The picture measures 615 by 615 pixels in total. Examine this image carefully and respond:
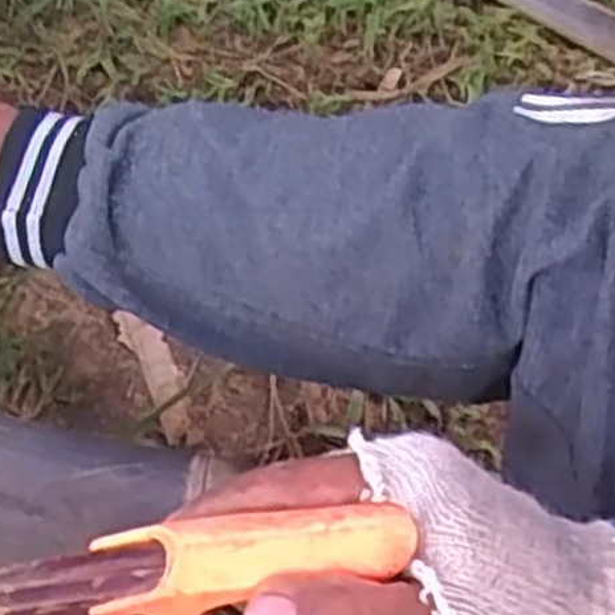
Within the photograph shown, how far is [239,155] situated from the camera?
505 millimetres

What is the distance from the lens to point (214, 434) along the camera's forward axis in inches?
26.33

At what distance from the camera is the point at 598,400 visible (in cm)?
43.7

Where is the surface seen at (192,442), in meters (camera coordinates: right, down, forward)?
(-0.072, 0.085, 0.663)

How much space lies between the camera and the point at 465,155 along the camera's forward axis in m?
0.481

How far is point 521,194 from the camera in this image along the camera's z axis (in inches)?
18.03

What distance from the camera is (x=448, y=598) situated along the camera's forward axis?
0.323 metres

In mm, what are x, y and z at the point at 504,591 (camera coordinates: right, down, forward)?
(59, 86, 327)

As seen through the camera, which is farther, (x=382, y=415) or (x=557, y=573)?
(x=382, y=415)

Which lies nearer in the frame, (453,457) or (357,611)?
(357,611)

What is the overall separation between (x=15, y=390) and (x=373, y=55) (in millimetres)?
372

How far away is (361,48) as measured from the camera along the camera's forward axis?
2.668 ft

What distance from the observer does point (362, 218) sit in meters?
0.484

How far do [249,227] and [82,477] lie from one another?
15.2 cm

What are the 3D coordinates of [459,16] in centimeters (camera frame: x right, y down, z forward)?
(11.6, -22.3, 81.0)

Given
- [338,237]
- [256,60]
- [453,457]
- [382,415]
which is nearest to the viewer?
[453,457]

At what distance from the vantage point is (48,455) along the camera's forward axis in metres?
0.531

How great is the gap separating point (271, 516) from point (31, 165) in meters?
0.269

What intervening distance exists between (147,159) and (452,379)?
185mm

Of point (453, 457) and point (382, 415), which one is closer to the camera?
point (453, 457)

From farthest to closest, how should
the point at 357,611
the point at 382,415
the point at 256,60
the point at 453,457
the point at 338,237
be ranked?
1. the point at 256,60
2. the point at 382,415
3. the point at 338,237
4. the point at 453,457
5. the point at 357,611

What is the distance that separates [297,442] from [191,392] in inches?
3.01

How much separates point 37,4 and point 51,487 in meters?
0.478
